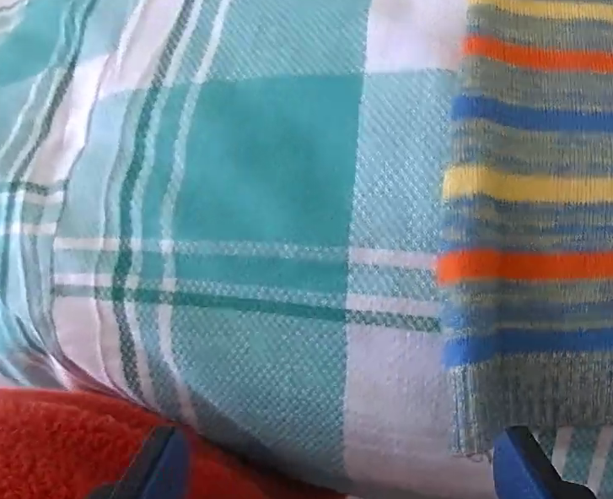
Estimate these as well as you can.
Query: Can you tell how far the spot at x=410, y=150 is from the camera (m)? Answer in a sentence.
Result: The depth of the spot at x=410, y=150 is 0.180 m.
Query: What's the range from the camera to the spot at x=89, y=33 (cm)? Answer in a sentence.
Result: The camera is separated from the spot at x=89, y=33 by 26.2 cm.
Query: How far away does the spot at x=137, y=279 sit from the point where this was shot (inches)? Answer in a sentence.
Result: The spot at x=137, y=279 appears at a camera distance of 7.9 in.
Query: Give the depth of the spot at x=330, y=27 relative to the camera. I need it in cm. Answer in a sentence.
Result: From the lens, the spot at x=330, y=27 is about 20.9 cm away.
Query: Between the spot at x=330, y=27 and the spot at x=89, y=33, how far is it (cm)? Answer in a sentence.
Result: The Euclidean distance from the spot at x=89, y=33 to the spot at x=330, y=27 measures 14.7 cm.
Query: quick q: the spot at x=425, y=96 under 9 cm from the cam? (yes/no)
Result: no
